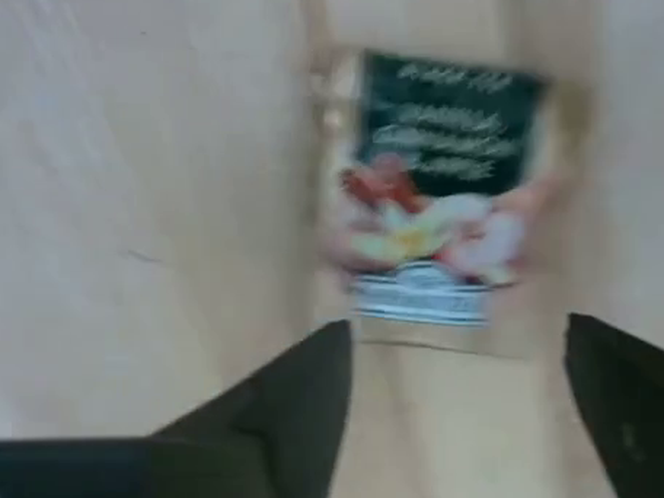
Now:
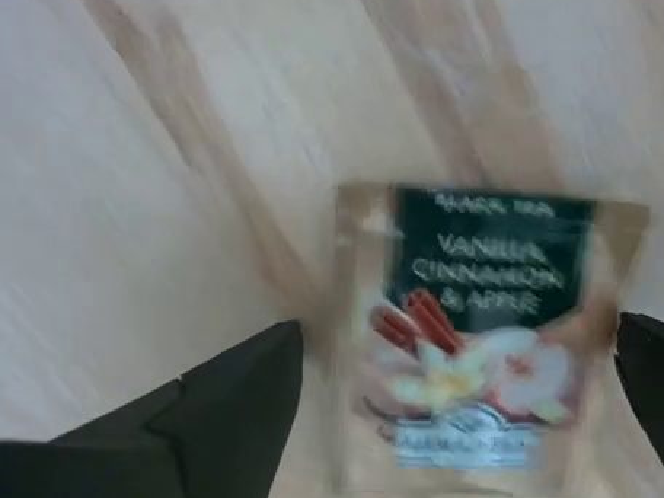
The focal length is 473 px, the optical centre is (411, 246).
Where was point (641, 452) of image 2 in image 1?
[562, 322]
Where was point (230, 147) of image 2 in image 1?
out of view
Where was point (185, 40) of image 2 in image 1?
out of view
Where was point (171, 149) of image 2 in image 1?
out of view
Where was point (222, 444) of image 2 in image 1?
on the gripper
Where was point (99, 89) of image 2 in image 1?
out of view
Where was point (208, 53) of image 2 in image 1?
out of view
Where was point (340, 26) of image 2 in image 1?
out of view
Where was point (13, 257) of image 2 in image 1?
out of view
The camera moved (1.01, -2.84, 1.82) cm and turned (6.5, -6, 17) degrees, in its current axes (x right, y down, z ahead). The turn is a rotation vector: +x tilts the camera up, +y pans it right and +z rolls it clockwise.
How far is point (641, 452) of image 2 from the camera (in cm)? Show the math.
In image 1: (562, 322)
Lens distortion: small
Without the rotation = (562, 322) rotated by (-6.5, 6, -17) degrees = (647, 323)
Shift in y = 323 - 452 = -129 px
Pixels from centre = 323 - 246 = 77 px
Depth = (focal length * move down - pixels from centre * move ahead) / shift = (473 * (-2.84) - 77 * 1.82) / (-129) = (-1343.32 - 140.14) / (-129) = -1483.46 / (-129) = 11.5 cm
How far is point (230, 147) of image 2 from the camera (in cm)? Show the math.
In image 1: out of view, so can't triangulate
Depth ~ 9.0 cm
